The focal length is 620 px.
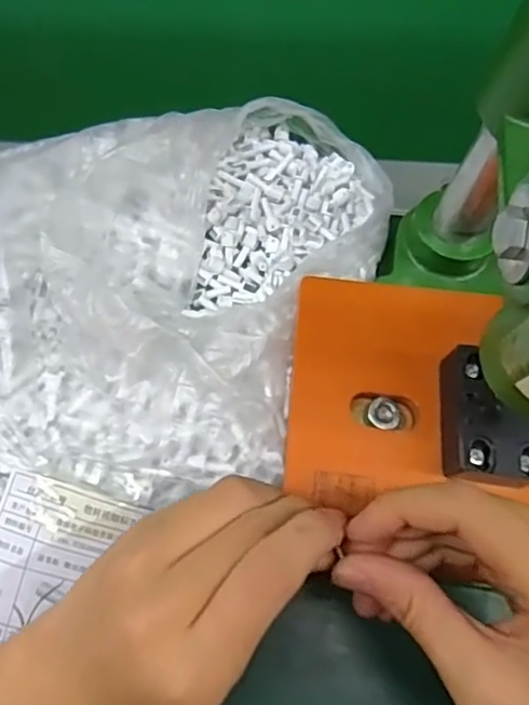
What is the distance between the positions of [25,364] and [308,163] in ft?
0.697

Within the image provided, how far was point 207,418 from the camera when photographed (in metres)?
0.321

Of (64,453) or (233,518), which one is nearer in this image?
(233,518)

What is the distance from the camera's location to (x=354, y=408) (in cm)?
31.4

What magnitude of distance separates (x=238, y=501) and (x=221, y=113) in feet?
0.725

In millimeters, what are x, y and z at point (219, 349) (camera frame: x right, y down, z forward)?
(-23, -3, 314)

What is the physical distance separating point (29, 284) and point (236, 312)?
0.373ft

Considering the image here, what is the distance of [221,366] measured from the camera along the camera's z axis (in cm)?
31.1

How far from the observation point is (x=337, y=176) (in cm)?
38.1

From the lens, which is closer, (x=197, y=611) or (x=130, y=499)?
(x=197, y=611)

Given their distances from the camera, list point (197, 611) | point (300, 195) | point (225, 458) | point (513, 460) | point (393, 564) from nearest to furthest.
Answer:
1. point (197, 611)
2. point (393, 564)
3. point (513, 460)
4. point (225, 458)
5. point (300, 195)

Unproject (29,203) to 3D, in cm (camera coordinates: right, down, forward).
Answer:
(-13.5, -8.5, 33.6)

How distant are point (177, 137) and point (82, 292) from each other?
10.6cm

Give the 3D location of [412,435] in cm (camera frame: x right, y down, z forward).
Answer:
(6.7, 3.6, 30.7)

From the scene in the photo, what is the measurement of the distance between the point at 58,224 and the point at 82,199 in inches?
0.93

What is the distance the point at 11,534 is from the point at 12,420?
0.054 metres

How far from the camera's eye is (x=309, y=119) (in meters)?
0.376

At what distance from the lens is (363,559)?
243 millimetres

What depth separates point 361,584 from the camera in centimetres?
24.1

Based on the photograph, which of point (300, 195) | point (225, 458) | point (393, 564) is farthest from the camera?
point (300, 195)

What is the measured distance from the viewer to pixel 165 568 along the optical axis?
8.88 inches

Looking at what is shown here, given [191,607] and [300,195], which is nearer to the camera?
[191,607]

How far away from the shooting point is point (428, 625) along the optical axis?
235 millimetres
